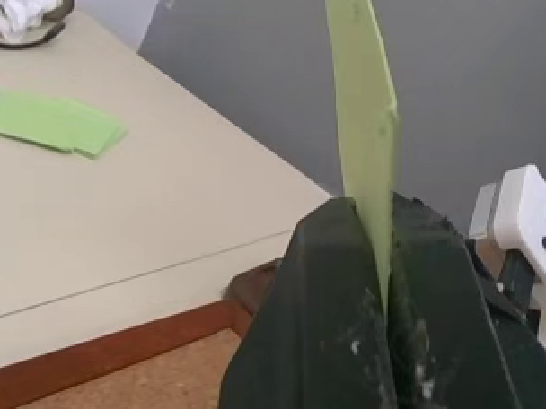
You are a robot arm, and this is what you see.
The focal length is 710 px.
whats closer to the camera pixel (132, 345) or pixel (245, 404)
Pixel (245, 404).
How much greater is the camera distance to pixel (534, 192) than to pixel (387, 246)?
22 cm.
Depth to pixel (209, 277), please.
42 cm.
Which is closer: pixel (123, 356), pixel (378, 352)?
Pixel (378, 352).
